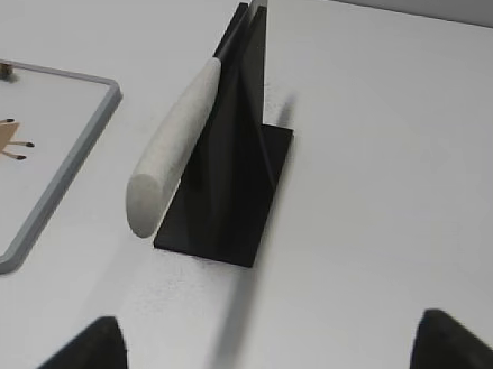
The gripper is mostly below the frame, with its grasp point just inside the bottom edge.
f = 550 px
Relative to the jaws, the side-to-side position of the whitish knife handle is 6 centimeters to the left.
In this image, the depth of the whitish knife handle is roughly 27 centimeters.
